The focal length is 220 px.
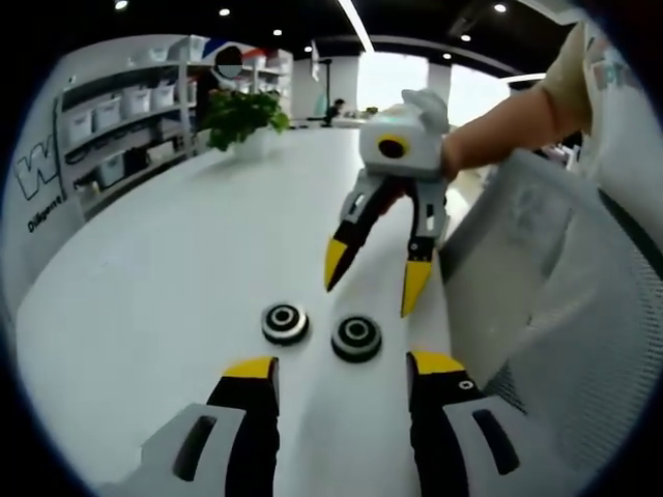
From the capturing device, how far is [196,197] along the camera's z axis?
0.472 m

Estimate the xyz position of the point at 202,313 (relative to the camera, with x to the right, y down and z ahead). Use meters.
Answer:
(-0.152, 0.065, 0.204)

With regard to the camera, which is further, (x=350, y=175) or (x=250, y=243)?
(x=350, y=175)

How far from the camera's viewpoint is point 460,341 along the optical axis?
0.233 meters

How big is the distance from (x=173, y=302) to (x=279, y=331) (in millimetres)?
155

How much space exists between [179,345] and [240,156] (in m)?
0.748

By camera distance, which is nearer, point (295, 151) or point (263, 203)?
point (263, 203)

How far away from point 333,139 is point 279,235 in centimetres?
100.5

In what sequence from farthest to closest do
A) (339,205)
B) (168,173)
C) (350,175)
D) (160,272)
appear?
(168,173), (350,175), (339,205), (160,272)

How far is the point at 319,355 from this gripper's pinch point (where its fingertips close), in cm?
7.3

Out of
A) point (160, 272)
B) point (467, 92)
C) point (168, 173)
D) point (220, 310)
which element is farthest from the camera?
point (467, 92)

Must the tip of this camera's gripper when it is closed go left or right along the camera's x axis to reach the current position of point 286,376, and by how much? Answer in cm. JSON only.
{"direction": "left", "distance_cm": 4.8}

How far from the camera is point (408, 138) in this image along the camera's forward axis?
0.153m

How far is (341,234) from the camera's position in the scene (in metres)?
0.212

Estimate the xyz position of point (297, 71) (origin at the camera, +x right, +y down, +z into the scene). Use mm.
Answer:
(-935, -4099, 3619)

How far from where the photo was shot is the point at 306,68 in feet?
11.741

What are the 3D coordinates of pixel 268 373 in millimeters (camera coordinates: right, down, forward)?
(-33, 56, 89)

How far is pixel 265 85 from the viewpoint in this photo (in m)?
2.887

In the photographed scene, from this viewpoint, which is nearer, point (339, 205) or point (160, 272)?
point (160, 272)

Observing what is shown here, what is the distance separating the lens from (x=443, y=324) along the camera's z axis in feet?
0.665

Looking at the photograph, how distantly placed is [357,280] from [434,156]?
0.157 metres

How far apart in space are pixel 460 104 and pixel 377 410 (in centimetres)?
549.2

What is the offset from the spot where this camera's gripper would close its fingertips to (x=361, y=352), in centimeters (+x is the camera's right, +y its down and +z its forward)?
(1.4, 2.1, 5.0)

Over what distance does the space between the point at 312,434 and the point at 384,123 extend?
24.6cm

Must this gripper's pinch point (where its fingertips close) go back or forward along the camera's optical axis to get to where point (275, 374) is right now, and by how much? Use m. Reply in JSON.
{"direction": "back", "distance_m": 0.022}

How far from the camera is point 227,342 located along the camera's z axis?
0.181 metres

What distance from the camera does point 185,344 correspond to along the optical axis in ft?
0.559
